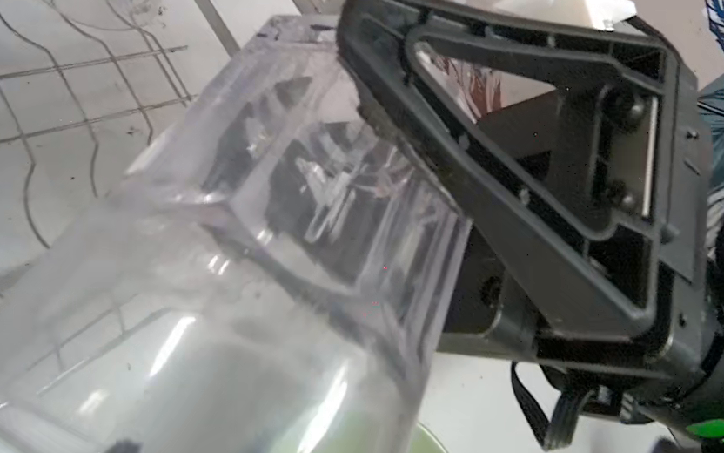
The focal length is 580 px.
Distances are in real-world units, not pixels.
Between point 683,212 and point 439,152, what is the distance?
0.06m

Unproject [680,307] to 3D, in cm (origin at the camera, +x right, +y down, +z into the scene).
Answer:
(7.1, 1.6, 13.0)

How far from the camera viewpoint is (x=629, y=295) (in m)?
0.12

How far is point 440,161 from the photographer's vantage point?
0.375ft

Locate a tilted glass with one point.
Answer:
(237, 269)

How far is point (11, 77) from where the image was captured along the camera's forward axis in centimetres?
37.1

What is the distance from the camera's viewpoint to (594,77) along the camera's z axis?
133 millimetres

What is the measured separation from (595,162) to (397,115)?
5.0 centimetres

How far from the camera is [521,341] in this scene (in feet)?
0.52

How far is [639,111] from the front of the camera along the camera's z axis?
0.13m

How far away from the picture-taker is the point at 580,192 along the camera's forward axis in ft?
0.42

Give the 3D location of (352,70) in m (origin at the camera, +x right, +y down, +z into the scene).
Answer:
(-0.002, -0.028, 0.111)

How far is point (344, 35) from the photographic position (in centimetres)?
10.7

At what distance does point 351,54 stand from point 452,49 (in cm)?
2.4
